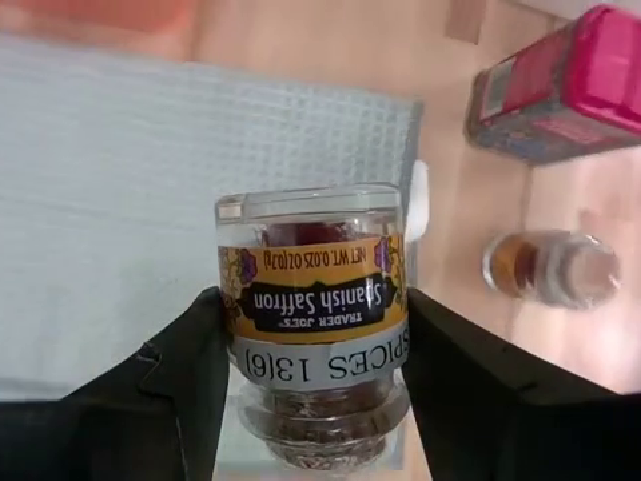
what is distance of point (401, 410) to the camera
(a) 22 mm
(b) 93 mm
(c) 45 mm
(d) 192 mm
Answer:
(b)
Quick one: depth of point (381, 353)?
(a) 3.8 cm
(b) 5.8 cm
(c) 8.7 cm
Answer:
(c)
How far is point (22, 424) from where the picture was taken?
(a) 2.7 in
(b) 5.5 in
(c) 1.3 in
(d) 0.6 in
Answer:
(c)
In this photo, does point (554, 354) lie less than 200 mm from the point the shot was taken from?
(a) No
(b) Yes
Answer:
(a)
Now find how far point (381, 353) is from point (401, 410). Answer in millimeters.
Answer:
16 mm
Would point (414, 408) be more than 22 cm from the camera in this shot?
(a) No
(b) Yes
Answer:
(a)
